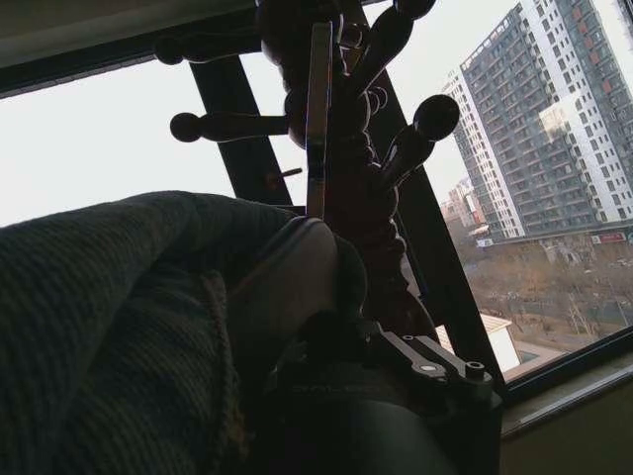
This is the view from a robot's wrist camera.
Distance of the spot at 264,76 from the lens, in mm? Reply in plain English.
In camera coordinates, the spot at 264,76 has a depth of 1473 millimeters.
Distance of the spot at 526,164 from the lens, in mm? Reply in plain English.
In camera coordinates, the spot at 526,164 has a depth of 1567 millimeters.
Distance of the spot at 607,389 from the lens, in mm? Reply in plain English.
In camera coordinates, the spot at 607,389 has a depth of 1397 millimeters.
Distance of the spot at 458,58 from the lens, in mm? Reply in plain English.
In camera coordinates, the spot at 458,58 has a depth of 1553 millimeters.
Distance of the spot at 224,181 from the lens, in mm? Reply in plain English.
In camera coordinates, the spot at 224,181 has a depth of 1444 millimeters.
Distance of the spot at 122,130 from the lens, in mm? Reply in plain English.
In camera coordinates, the spot at 122,130 has a depth of 1420 millimeters.
